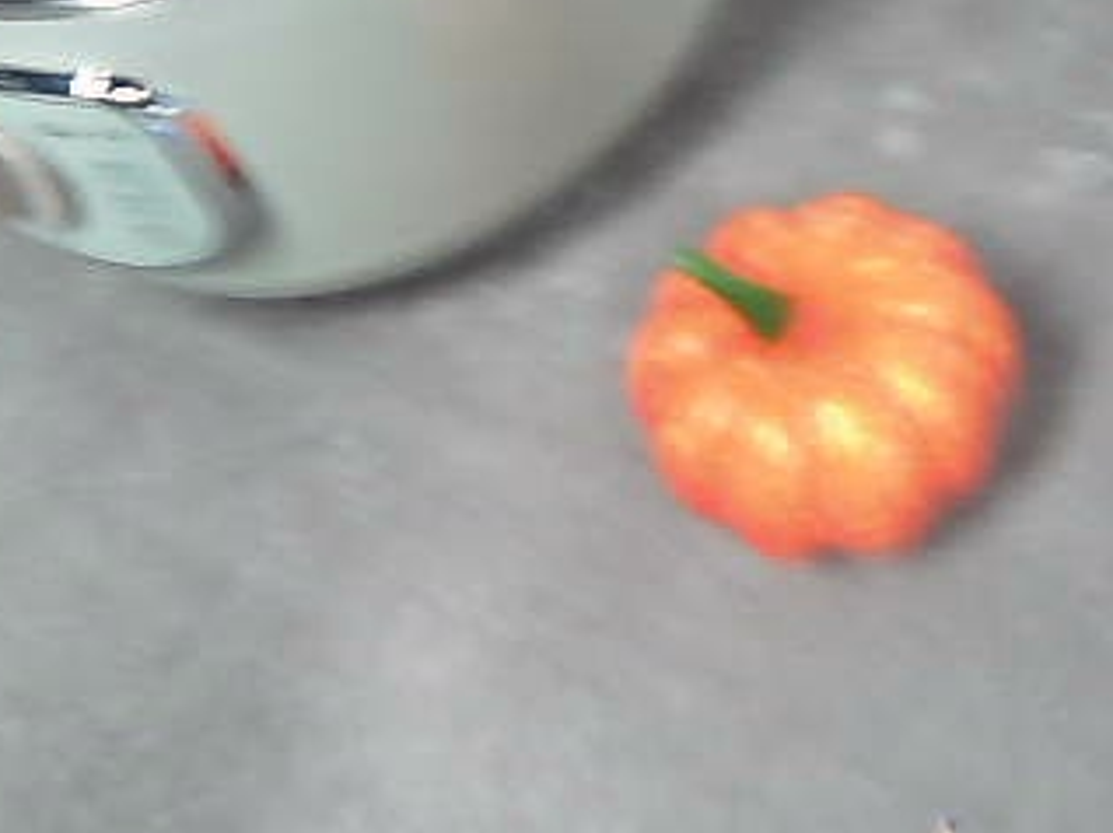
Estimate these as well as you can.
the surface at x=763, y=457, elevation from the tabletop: 4.4cm.
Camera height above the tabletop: 36.0cm.
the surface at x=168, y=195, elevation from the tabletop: 8.2cm.
